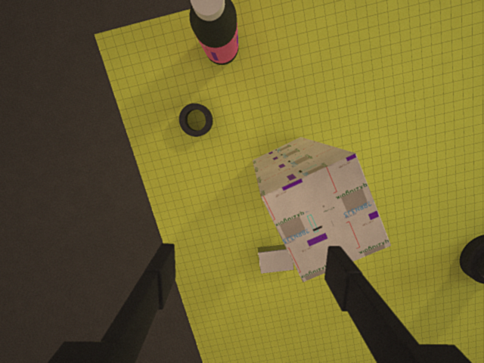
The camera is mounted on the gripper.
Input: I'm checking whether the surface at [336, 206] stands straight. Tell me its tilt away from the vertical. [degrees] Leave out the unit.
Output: 90
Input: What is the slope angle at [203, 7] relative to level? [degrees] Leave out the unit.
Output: 0
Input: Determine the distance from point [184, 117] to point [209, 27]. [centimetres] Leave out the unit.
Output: 15.3
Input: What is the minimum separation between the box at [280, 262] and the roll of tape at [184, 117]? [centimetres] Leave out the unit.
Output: 21.8
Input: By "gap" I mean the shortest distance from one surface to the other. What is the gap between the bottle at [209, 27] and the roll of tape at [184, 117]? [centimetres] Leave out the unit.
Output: 6.3
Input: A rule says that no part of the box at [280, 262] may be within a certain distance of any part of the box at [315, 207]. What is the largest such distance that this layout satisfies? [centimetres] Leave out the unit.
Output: 6.9
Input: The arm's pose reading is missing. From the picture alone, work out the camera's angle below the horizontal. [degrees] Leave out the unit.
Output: 76
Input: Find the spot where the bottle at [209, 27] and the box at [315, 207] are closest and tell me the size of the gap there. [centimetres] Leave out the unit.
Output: 14.9
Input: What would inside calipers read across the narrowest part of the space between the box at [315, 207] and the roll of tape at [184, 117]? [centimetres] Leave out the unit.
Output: 8.4
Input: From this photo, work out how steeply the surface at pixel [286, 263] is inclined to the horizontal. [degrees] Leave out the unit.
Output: 0
